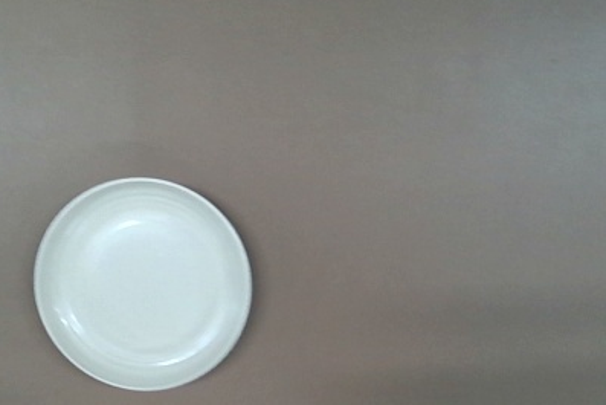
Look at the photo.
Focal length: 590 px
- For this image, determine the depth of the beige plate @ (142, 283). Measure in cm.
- 56 cm
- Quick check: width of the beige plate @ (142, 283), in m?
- 0.20 m
